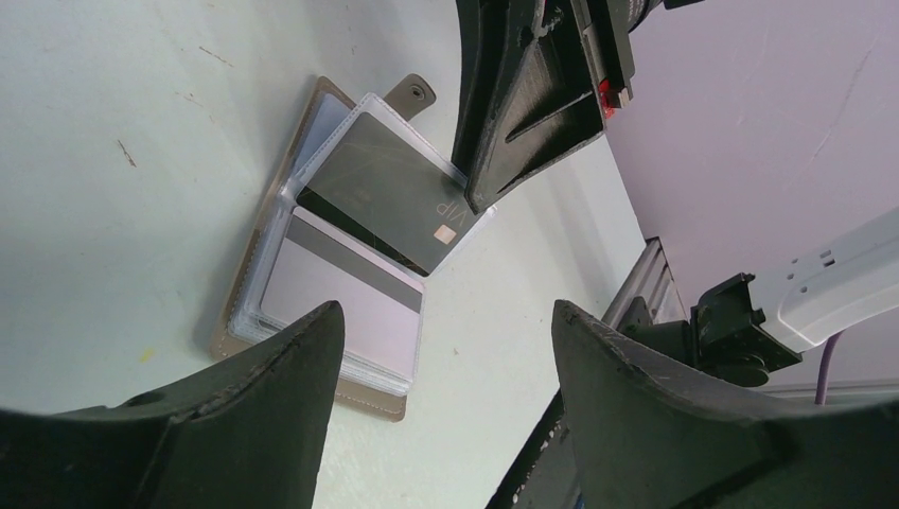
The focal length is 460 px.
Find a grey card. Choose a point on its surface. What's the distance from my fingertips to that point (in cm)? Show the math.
Where the fingertips would meet: pixel (447, 311), depth ≈ 14.9 cm
Grey card: pixel (379, 191), depth ≈ 21.9 cm
Forward = object depth - fingertip depth = 21.9 - 14.9 = 7.0 cm
Right of the fingertips ≈ -3.3 cm
Down from the fingertips ≈ -4.9 cm
Distance = √(forward² + right² + down²) = √(7.0² + (-3.3)² + (-4.9)²) = 9.2 cm
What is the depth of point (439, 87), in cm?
34.8
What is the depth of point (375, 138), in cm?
20.4
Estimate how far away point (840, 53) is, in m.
0.555
